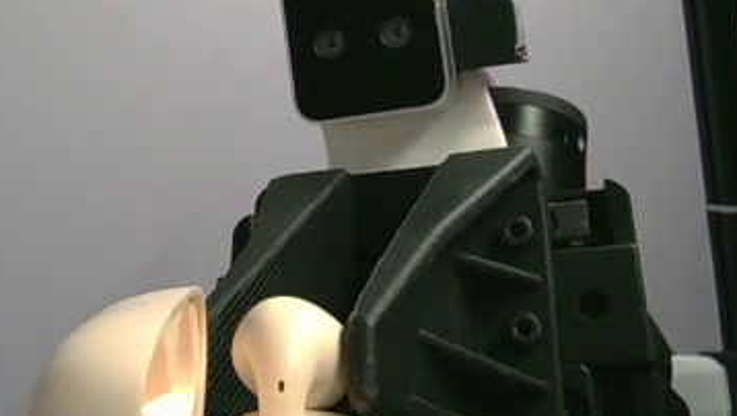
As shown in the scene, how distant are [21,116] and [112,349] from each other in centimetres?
59.2

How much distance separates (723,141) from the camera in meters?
0.70

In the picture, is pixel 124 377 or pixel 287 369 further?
pixel 287 369

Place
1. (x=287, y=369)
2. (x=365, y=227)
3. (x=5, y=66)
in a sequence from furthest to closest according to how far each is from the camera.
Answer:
(x=5, y=66), (x=365, y=227), (x=287, y=369)

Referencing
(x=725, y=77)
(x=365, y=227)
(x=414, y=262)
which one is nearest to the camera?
(x=414, y=262)

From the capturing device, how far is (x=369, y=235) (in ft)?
0.72

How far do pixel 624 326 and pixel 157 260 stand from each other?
19.14 inches

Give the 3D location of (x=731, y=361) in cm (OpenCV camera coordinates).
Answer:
(19.9, 8.3, 52.6)

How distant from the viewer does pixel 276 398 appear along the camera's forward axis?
0.12 metres

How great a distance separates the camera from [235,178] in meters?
0.67

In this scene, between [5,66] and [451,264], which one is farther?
[5,66]

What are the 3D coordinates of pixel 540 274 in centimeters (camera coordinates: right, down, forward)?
(3.4, 1.3, 18.9)

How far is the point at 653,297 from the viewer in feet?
2.37

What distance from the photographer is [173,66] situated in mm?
654

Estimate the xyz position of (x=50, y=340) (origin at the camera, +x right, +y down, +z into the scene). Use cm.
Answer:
(-23.2, 9.6, 64.8)

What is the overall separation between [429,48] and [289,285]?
0.08 meters

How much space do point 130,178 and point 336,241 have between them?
19.02 inches

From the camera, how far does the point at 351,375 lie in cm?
13.2

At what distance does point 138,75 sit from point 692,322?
0.47 meters

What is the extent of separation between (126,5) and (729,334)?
0.52 metres

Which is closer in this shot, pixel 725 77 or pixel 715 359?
pixel 715 359

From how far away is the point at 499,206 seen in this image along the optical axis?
0.19 meters

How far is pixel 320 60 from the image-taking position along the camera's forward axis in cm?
23.0
